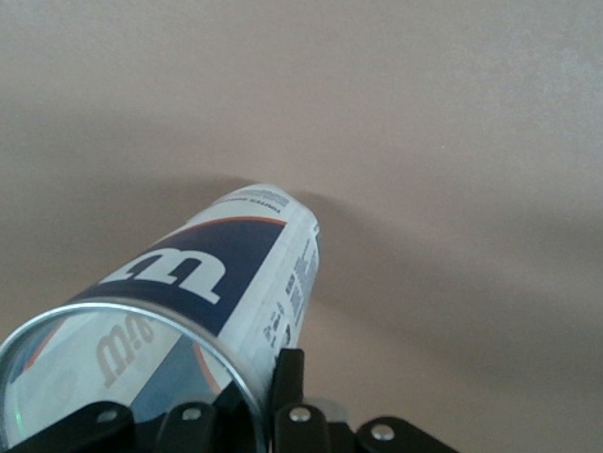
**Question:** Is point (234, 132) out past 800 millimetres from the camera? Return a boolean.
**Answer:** False

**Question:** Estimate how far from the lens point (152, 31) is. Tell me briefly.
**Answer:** Looks like 327 millimetres.

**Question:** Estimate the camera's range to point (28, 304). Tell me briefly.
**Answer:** It's roughly 383 millimetres from the lens.

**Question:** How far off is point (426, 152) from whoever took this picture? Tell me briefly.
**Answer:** Estimated at 336 millimetres.

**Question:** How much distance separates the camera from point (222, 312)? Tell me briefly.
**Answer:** 137 millimetres or so.

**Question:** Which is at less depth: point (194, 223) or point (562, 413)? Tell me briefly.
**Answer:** point (194, 223)

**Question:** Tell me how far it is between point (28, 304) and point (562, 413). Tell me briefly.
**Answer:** approx 416 millimetres

